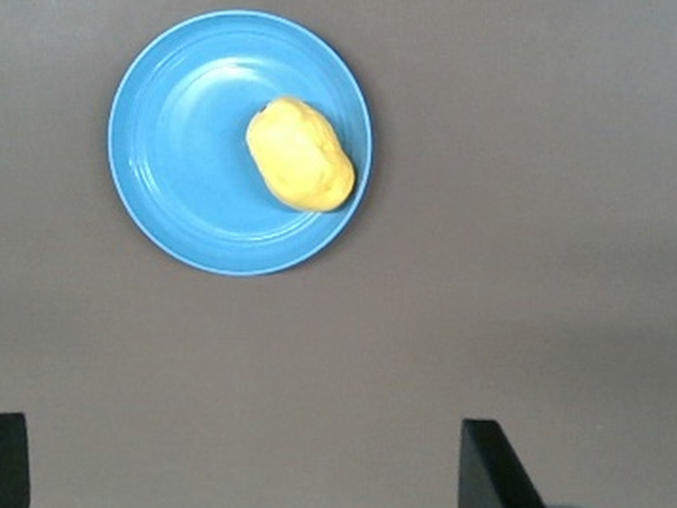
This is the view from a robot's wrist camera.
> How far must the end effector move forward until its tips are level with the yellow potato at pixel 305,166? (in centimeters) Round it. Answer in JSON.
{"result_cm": 36}
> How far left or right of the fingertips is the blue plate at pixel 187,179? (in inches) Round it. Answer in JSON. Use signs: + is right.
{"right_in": -3}
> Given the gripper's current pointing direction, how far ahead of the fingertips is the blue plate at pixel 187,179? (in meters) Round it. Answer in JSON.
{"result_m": 0.41}
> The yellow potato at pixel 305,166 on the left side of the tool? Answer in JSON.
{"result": false}
